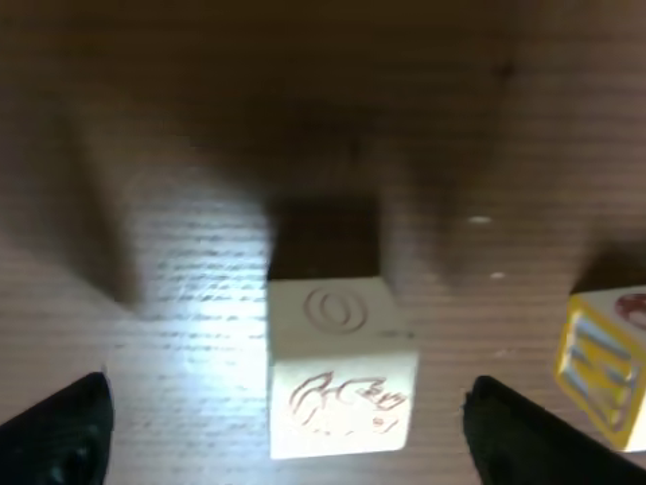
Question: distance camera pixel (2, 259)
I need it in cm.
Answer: Around 10.0 cm.

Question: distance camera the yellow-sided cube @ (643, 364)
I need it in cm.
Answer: Around 10.5 cm.

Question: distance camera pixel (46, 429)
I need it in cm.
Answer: Around 6.7 cm.

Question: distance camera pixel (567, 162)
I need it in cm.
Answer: Around 11.2 cm.

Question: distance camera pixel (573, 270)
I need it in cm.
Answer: Around 12.5 cm.

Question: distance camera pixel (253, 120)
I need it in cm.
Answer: Around 9.7 cm.

